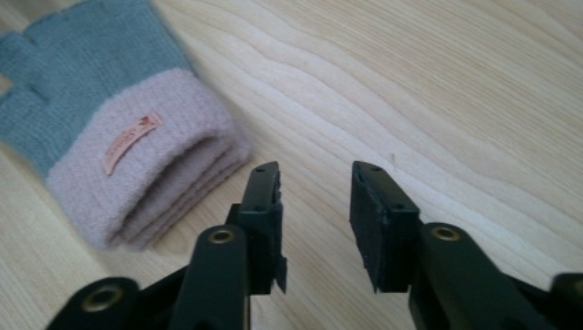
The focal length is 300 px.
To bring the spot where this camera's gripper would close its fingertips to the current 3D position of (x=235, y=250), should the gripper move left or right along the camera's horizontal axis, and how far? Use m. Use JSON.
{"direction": "left", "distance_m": 0.021}

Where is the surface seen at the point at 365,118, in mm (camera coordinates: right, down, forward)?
(41, -25, 164)

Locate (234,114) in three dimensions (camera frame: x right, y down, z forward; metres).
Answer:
(-0.032, -0.028, 0.171)

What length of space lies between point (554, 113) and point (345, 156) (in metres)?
0.11

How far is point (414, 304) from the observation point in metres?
0.07

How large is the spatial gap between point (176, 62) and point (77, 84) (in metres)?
0.06

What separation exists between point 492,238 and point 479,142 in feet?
0.16

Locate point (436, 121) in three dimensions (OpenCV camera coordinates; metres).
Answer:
(0.079, -0.023, 0.161)

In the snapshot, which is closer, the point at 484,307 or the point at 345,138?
the point at 484,307

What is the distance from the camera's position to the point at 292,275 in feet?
0.46

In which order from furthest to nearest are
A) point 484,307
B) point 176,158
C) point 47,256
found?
point 47,256
point 176,158
point 484,307

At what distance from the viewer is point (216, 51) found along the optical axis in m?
0.19

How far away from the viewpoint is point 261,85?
0.576 feet

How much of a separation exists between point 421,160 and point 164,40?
0.534ft

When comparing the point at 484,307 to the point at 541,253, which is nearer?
the point at 484,307

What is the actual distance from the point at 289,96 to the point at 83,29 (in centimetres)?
13.8

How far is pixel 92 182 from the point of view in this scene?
4.83 inches

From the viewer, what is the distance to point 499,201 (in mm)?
145

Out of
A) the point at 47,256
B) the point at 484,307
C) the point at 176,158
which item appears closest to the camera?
the point at 484,307

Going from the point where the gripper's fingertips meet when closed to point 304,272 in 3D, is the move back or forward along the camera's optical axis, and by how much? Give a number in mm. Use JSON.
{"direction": "forward", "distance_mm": 29}

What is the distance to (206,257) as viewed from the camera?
6.3 cm

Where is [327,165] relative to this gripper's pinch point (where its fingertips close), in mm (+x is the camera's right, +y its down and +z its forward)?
(11, -6, 45)

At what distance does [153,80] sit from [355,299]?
0.454 ft

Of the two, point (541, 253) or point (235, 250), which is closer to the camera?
point (235, 250)

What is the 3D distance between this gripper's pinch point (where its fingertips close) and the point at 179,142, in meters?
0.06

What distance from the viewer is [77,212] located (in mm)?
119

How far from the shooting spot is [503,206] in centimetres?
14.4
